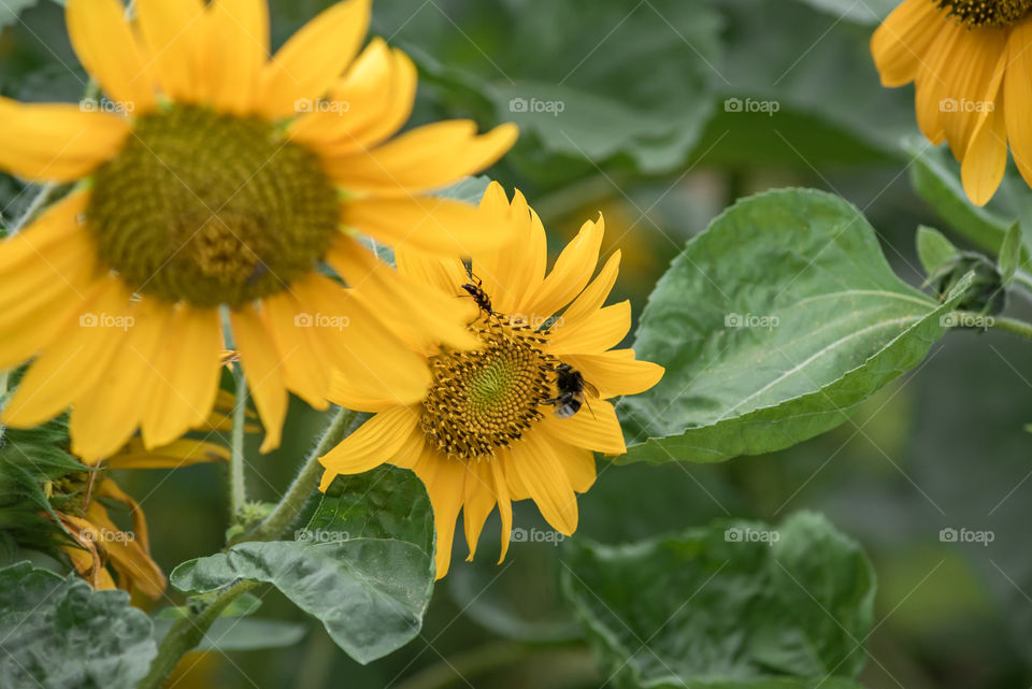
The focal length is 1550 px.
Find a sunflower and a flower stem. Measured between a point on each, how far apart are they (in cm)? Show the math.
Sunflower: pixel (509, 384), depth ~ 48.0 cm
Flower stem: pixel (238, 447), depth ~ 47.2 cm
Difference across the image ~ 8.5 cm
Depth difference = 48.0 - 47.2 = 0.8 cm
Total distance = sqrt(difference across the image**2 + depth difference**2) = sqrt(8.5**2 + 0.8**2) = 8.5 cm
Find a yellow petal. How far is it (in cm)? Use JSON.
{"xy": [421, 158], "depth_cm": 38.3}
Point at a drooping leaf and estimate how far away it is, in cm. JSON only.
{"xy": [772, 331], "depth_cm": 51.0}
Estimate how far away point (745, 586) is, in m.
0.61
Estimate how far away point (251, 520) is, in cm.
46.7
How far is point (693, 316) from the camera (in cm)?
51.5
